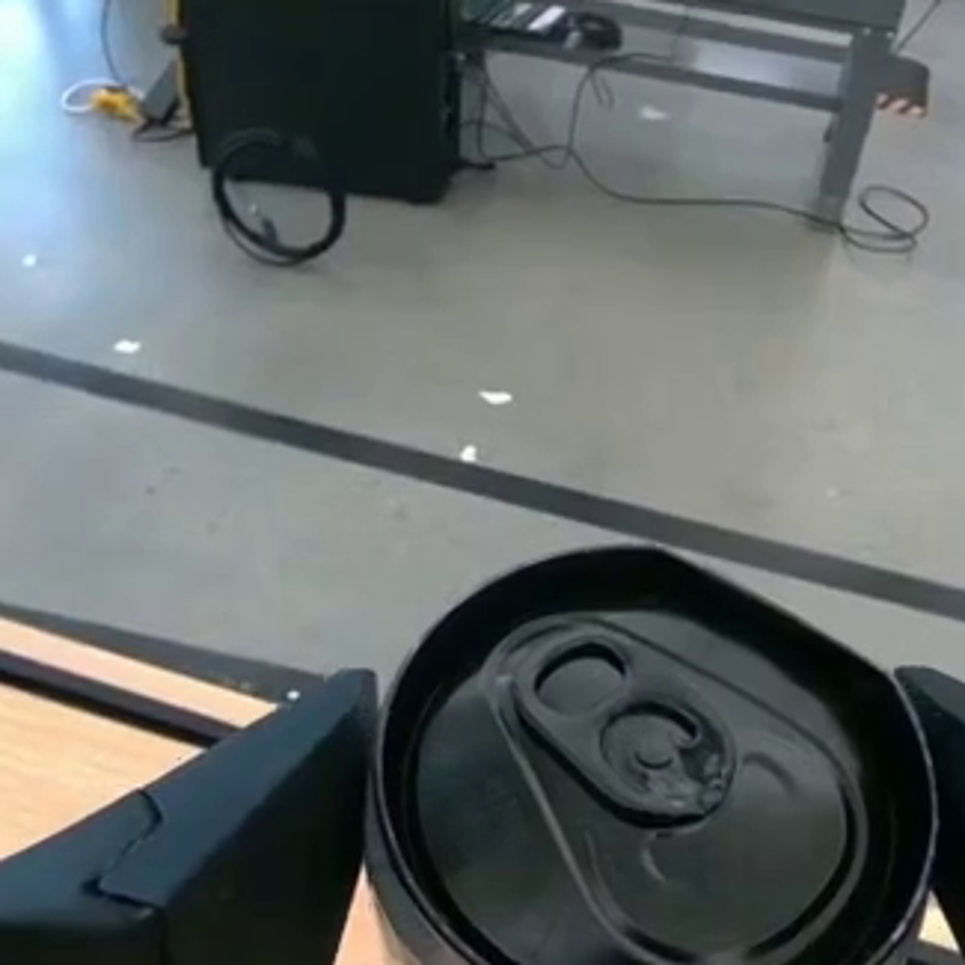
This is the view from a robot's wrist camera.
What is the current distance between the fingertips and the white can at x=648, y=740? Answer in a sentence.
The distance separating the white can at x=648, y=740 from the fingertips is 1.4 cm.
